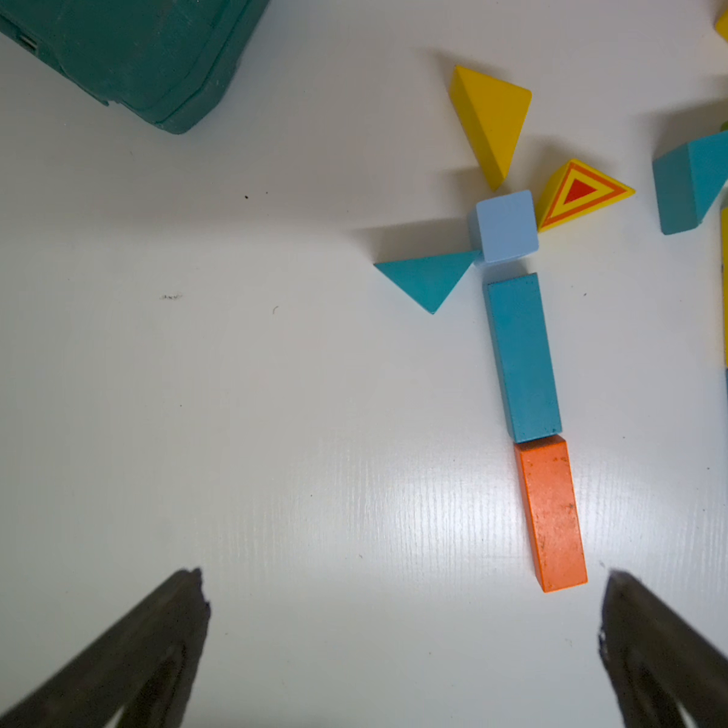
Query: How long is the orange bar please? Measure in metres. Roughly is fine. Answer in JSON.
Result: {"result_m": 0.09}
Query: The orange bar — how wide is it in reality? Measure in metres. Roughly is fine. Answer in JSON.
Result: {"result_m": 0.03}
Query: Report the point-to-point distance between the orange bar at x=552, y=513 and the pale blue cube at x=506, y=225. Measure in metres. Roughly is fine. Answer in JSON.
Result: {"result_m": 0.16}
